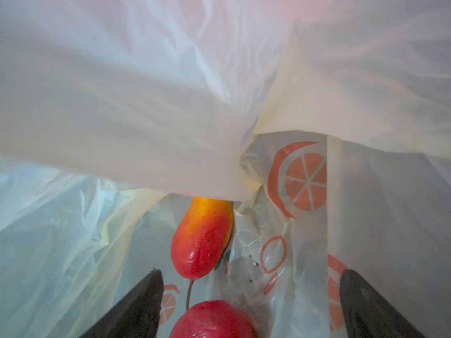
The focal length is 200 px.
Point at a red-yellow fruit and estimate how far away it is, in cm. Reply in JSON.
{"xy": [201, 236], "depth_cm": 18.9}
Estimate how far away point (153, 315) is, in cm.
8.5
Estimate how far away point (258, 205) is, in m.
0.204
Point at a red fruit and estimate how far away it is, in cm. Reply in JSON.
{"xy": [211, 320], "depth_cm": 15.0}
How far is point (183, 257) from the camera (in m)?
0.185
